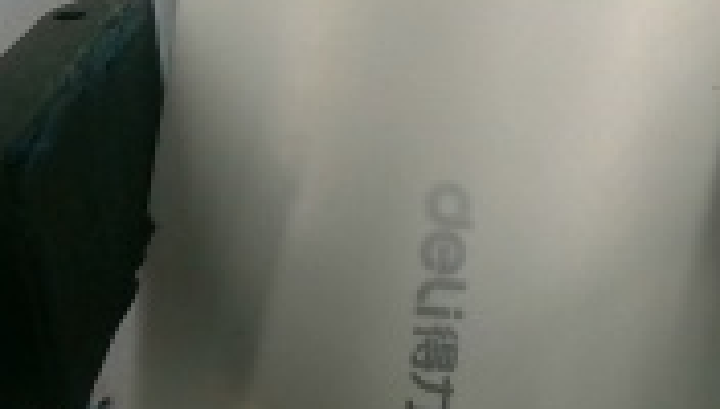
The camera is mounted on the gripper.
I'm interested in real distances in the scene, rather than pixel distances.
[request] How far from pixel 30,251 is pixel 554,182? Tell me briefly.
[reply] Just about 1.8 inches.
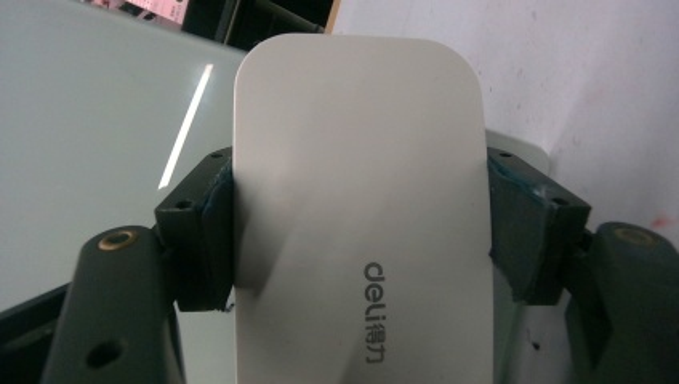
[request] How far from pixel 250,346 is pixel 663,154? Tell me briefly.
[reply] Just about 4.6 inches.
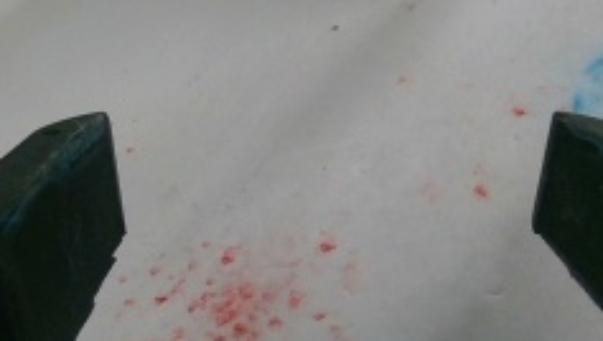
[request] How far from pixel 214,332 is pixel 324,75? Tell me briefly.
[reply] Just about 3.8 inches.
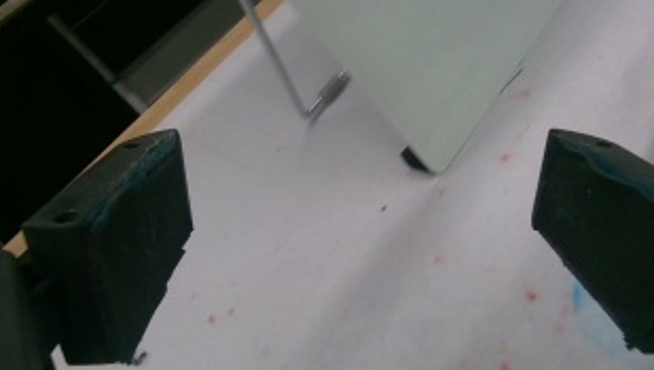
[request] How far from pixel 528,130 is pixel 26,104? Tell me briefly.
[reply] Just about 63.7 inches.
